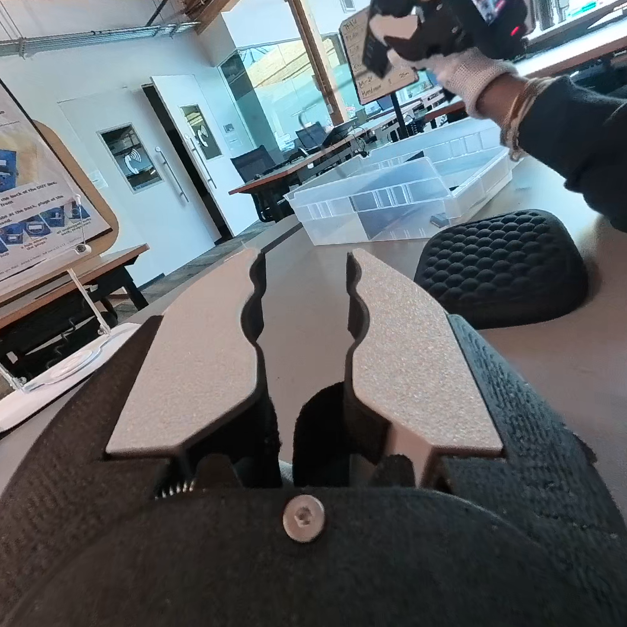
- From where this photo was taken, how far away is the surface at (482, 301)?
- 25.6 centimetres
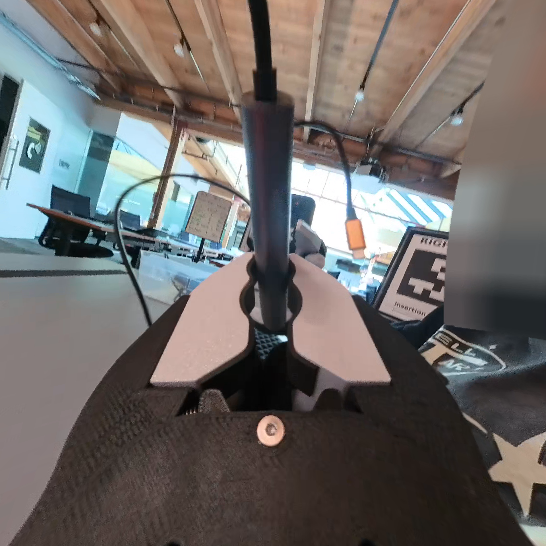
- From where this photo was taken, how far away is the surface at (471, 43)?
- 218.2 centimetres
